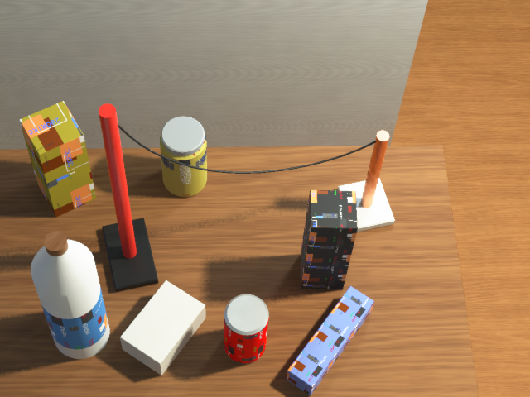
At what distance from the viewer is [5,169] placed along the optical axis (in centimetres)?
179.9

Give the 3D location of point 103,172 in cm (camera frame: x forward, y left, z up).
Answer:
(180.4, 27.7, 4.5)

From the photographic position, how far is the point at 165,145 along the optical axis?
65.72 inches

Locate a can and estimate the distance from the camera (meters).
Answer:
(245, 328), 1.537 meters

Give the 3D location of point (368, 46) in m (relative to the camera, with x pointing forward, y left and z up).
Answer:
(2.136, -0.212, 0.309)

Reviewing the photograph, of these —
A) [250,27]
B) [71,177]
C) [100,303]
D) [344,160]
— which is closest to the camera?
[100,303]

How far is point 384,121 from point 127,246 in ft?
2.930

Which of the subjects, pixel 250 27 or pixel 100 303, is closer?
pixel 100 303

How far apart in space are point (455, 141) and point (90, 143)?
37.29 inches

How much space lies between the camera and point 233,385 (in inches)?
63.83

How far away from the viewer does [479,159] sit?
2694 millimetres

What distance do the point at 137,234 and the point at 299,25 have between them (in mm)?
595

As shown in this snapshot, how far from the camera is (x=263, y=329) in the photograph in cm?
154.9

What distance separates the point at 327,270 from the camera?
5.409 feet

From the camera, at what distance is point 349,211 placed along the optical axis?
60.71 inches

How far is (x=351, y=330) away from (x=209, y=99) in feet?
2.658

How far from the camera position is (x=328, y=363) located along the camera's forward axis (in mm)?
1602
